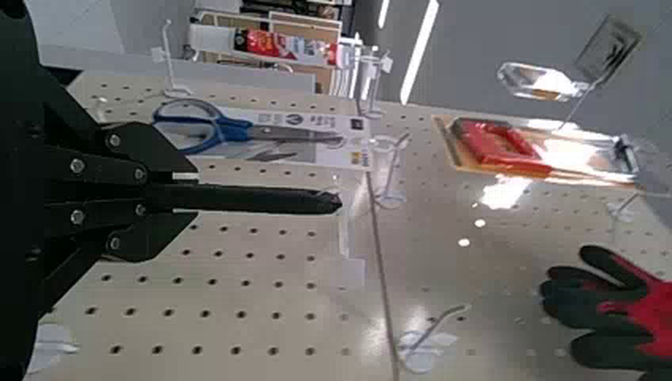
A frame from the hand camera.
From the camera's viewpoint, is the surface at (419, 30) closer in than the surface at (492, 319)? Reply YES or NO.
NO.

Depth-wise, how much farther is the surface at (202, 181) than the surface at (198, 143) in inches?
3.3

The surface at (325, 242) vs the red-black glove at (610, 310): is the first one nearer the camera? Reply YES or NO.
NO.

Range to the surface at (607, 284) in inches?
11.5

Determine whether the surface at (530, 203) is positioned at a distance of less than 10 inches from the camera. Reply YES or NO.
NO.

